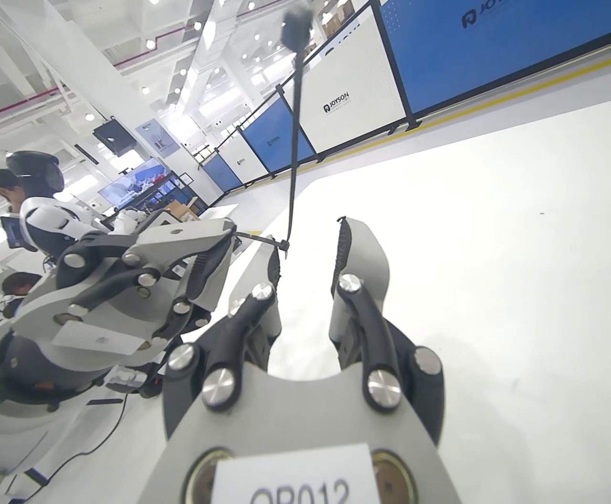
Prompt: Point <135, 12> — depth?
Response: 3.77 m

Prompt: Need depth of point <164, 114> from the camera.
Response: 5.05 m

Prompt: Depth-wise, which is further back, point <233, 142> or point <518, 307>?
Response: point <233, 142>

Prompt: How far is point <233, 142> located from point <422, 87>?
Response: 2.98 m

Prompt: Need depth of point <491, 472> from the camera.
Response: 0.13 m

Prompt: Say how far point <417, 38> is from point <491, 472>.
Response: 2.47 m

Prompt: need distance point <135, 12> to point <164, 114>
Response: 1.72 m

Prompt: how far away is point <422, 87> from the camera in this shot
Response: 1.91 m

